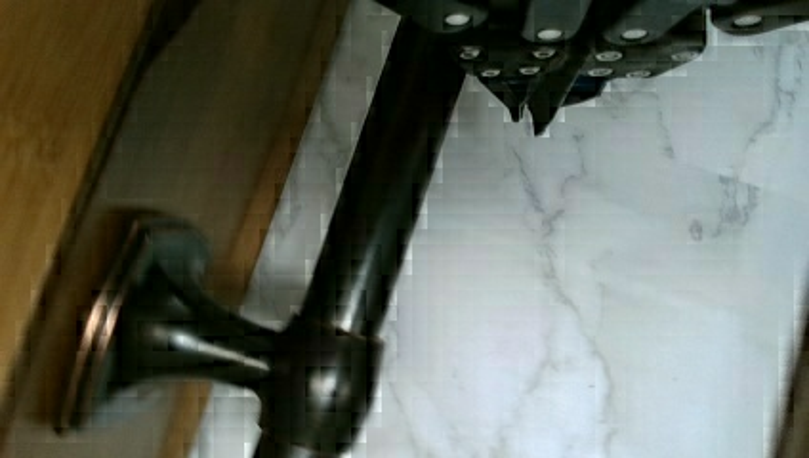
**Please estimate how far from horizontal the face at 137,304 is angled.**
51 degrees

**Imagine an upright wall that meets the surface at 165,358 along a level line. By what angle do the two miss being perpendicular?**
39 degrees

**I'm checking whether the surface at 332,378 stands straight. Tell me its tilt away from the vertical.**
79 degrees

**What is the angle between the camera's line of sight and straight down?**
7 degrees

